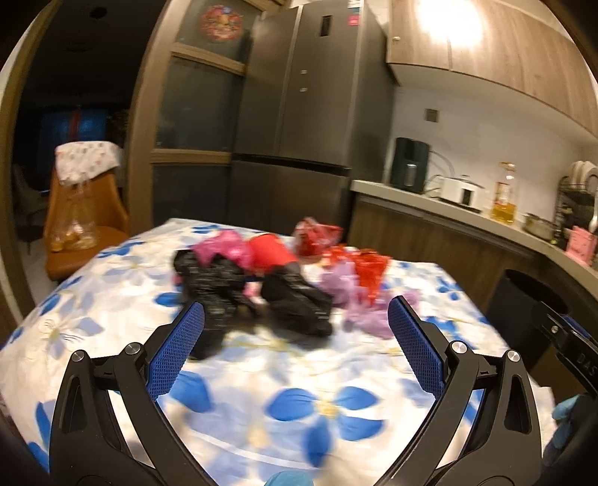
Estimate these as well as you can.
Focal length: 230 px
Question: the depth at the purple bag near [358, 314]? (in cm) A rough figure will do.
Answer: 27 cm

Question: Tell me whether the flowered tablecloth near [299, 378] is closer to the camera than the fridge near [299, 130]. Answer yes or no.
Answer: yes

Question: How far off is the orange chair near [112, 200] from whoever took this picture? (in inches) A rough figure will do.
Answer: 34 in

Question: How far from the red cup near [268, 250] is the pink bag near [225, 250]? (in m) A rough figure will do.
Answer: 0.07 m

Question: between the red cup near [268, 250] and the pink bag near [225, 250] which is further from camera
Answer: the red cup

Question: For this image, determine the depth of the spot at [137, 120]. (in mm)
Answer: 756 mm

